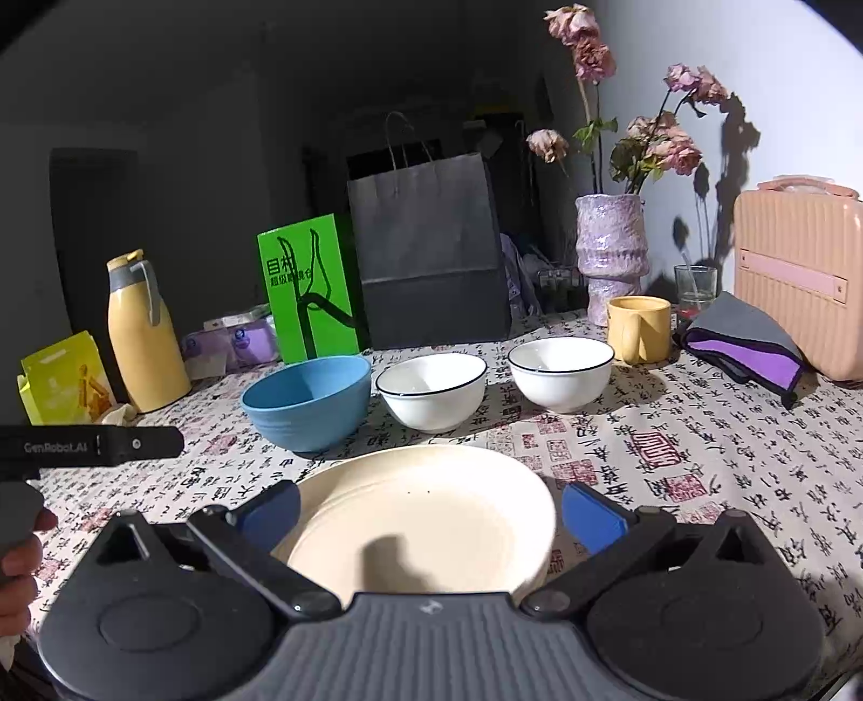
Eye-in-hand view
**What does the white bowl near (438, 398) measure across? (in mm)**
Roughly 99 millimetres.

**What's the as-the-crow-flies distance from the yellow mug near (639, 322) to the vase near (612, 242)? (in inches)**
Roughly 9.1 inches.

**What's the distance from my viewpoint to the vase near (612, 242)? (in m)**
Roughly 0.610 metres.

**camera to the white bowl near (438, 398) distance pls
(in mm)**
Roughly 372 millimetres.

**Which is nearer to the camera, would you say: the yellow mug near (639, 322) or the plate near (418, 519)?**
The plate.

